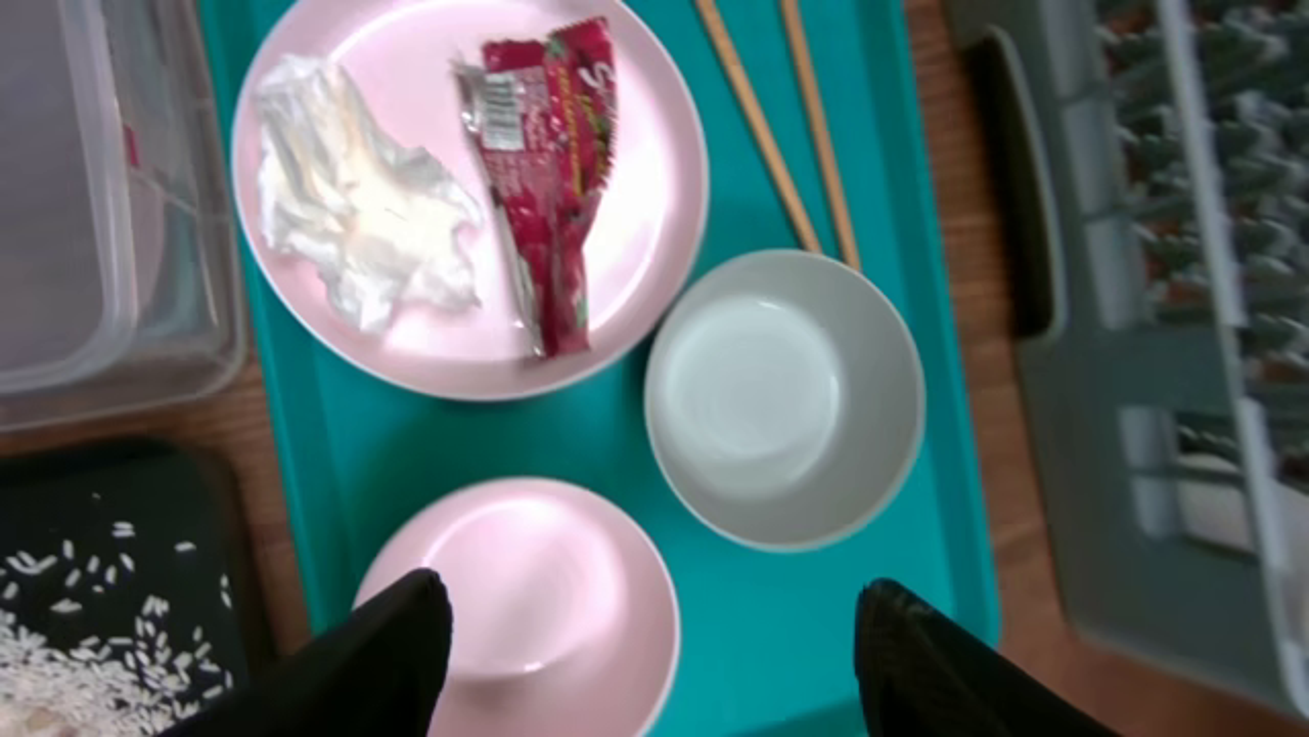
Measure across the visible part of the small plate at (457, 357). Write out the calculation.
Physical span ≈ 18.3 cm
Edges: (238, 199), (706, 199)
Span in the image = 706 - 238 = 468 px
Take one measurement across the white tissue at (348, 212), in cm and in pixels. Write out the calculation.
Physical span ≈ 6.0 cm
Edges: (305, 257), (410, 148)
Span in the image = √((410 - 305)² + (257 - 148)²) = 151 px
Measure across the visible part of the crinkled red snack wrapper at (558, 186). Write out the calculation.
Physical span ≈ 4.6 cm
Edges: (491, 183), (601, 188)
Span in the image = √((601 - 491)² + (188 - 183)²) = 110 px
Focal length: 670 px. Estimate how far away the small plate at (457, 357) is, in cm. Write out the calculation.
Distance = focal length · physical span / span in the image = 670 · 18.3 / 468 = 26.2 cm
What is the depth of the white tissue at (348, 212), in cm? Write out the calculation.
Distance = focal length · physical span / span in the image = 670 · 6.0 / 151 = 26.6 cm
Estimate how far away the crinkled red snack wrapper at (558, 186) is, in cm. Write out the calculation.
Distance = focal length · physical span / span in the image = 670 · 4.6 / 110 = 28.0 cm
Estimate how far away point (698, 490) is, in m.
0.292
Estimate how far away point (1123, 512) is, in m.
0.305
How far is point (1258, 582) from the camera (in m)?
0.257
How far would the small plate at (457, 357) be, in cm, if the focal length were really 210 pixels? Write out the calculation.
Distance = focal length · physical span / span in the image = 210 · 18.3 / 468 = 8.2 cm
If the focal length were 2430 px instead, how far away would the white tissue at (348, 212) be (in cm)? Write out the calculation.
Distance = focal length · physical span / span in the image = 2430 · 6.0 / 151 = 96.6 cm
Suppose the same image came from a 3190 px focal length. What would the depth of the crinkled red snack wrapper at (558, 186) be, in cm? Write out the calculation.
Distance = focal length · physical span / span in the image = 3190 · 4.6 / 110 = 133.4 cm
